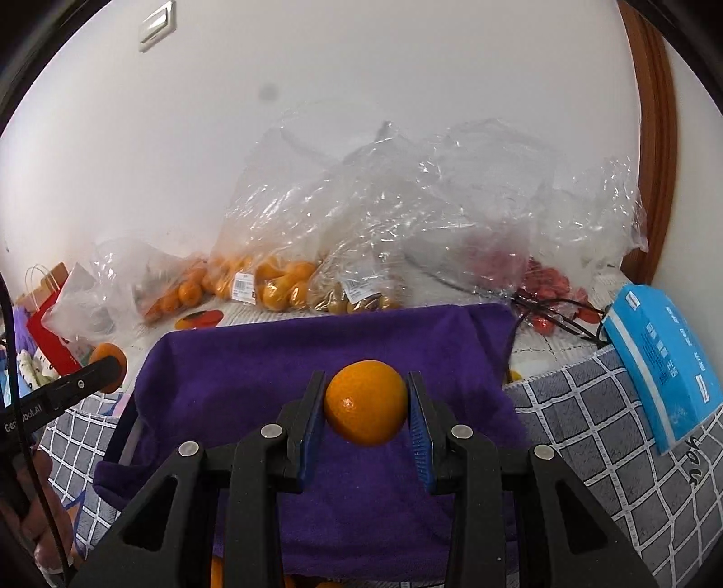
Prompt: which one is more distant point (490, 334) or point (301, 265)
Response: point (301, 265)

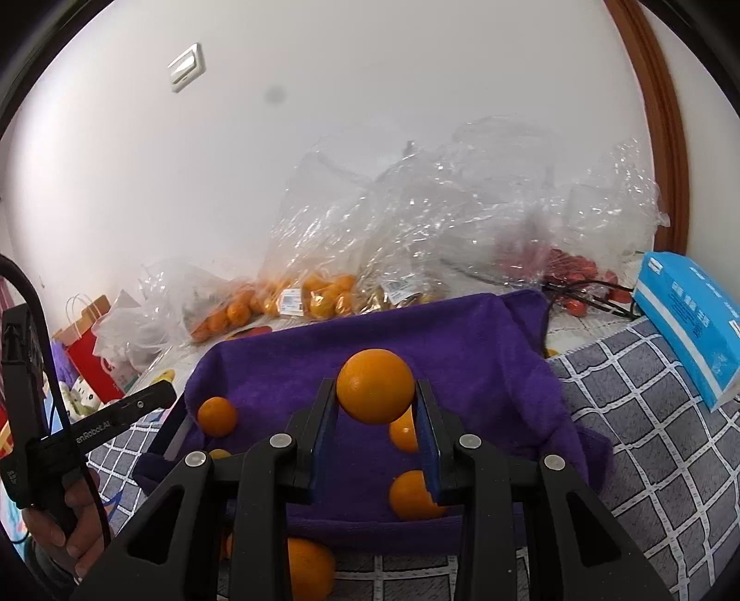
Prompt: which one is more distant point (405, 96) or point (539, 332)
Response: point (405, 96)

